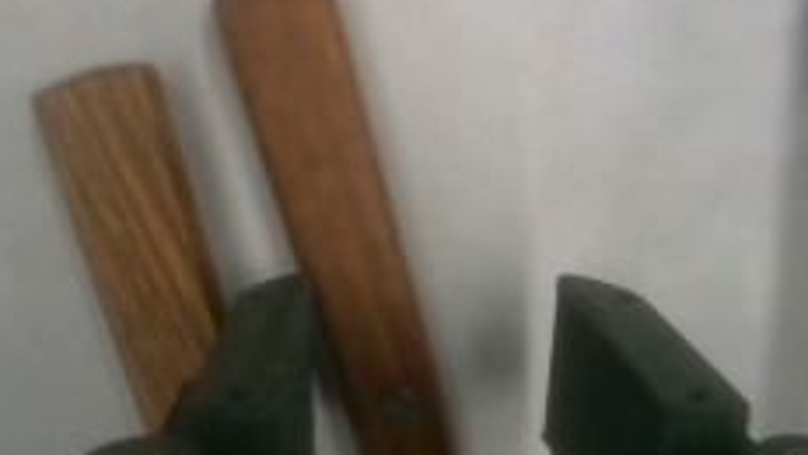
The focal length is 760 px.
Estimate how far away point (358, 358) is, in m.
0.108
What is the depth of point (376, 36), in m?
0.110
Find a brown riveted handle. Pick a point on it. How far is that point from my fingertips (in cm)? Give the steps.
Where the fingertips would meet: pixel (422, 328), depth ~ 11.2 cm
Brown riveted handle: pixel (278, 12), depth ~ 10.3 cm
Ahead = object depth - fingertip depth = 10.3 - 11.2 = -0.9 cm
Right of the fingertips ~ -2.0 cm
Down from the fingertips ~ -4.3 cm
Total distance = sqrt(ahead**2 + right**2 + down**2) = sqrt((-0.9)**2 + (-2.0)**2 + (-4.3)**2) = 4.8 cm
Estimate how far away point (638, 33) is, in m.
0.114
